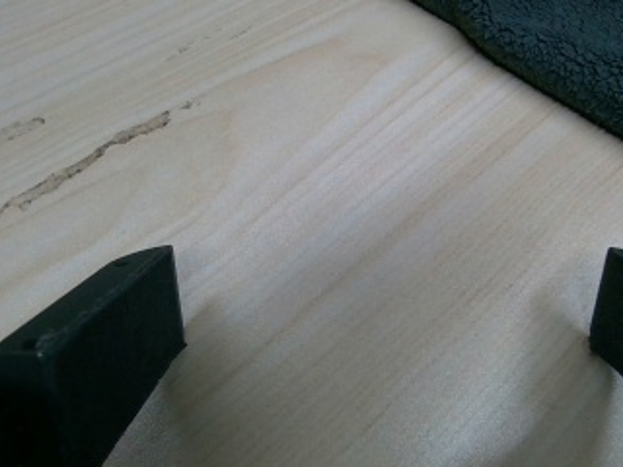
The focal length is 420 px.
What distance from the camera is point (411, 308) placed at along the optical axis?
0.325ft

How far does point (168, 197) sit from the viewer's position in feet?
0.39

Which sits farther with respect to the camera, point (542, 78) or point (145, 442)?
point (542, 78)

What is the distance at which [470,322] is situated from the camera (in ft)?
0.32

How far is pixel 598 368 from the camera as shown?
3.52 inches

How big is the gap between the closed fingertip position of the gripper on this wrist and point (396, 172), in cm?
2.5

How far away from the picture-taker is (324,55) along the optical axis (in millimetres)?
139

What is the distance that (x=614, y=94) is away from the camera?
0.380 ft

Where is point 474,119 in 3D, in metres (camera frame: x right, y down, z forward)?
(0.049, -0.034, 0.123)

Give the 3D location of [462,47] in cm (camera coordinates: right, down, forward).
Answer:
(5.0, -6.2, 13.7)

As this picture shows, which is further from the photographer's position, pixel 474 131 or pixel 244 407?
pixel 474 131

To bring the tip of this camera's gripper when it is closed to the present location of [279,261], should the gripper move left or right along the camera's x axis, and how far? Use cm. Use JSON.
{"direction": "left", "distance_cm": 2.8}

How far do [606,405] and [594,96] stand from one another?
0.09 m

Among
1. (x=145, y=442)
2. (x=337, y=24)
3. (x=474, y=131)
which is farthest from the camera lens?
(x=337, y=24)

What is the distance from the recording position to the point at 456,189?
0.369 ft

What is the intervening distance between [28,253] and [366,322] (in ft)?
0.29

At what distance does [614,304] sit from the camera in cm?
7.4

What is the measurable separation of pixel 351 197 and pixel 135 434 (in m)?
0.07

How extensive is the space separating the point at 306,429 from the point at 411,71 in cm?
10.9

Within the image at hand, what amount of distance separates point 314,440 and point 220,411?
2.1 cm

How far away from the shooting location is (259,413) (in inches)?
3.62

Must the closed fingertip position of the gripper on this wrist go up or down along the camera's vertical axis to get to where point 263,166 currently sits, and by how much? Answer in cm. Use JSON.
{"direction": "up", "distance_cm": 2.6}

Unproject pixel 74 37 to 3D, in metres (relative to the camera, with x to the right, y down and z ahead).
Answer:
(-0.080, -0.066, 0.150)

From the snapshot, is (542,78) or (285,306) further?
(542,78)

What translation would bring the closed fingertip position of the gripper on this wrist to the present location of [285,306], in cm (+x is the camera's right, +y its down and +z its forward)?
(-2.6, 1.0, -1.0)

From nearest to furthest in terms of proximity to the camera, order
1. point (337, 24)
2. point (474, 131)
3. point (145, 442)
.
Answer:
point (145, 442) < point (474, 131) < point (337, 24)

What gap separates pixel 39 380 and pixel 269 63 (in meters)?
0.11
